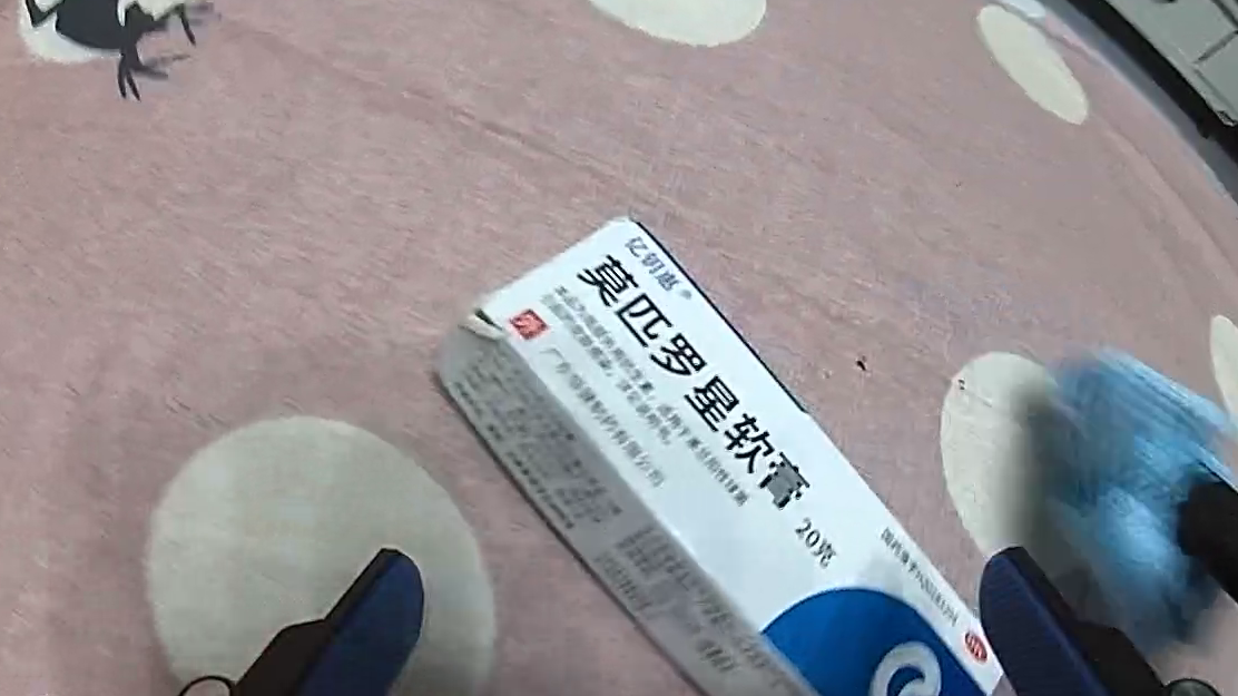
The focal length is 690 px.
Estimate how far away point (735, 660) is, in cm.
12.0
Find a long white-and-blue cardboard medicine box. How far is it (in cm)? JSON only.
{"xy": [714, 505], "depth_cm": 11.9}
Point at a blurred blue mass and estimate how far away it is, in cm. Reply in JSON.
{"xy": [1131, 472], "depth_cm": 14.5}
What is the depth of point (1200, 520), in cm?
13.0
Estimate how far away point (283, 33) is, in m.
0.142
